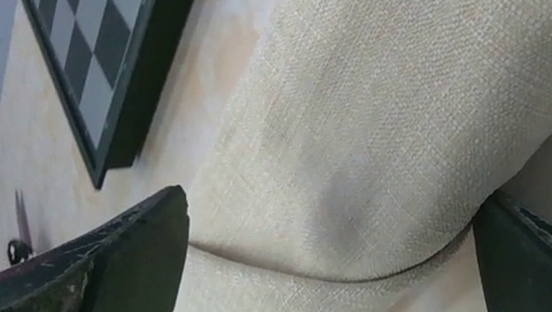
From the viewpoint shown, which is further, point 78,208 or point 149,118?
point 78,208

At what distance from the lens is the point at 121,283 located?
0.11 metres

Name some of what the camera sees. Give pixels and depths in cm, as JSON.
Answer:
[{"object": "cloth", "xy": [421, 59], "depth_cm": 13.1}]

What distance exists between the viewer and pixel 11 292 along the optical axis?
8.6 centimetres

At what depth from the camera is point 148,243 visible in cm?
12.1

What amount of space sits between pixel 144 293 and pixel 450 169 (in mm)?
72

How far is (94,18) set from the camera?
0.31m

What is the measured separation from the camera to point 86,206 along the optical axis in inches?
15.34

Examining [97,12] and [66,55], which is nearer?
[97,12]

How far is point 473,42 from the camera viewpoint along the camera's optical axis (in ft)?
0.39

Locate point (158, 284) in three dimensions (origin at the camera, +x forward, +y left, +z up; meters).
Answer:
(0.128, 0.024, -0.027)

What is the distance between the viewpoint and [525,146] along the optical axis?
0.13 m

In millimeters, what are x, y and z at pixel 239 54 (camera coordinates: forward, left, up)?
(240, 15, 42)

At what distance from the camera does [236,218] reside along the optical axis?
19.0 cm

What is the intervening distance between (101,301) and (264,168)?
0.08 metres

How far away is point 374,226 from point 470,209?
2.6 cm

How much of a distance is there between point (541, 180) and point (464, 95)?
0.104 ft

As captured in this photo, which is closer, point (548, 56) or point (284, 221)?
point (548, 56)
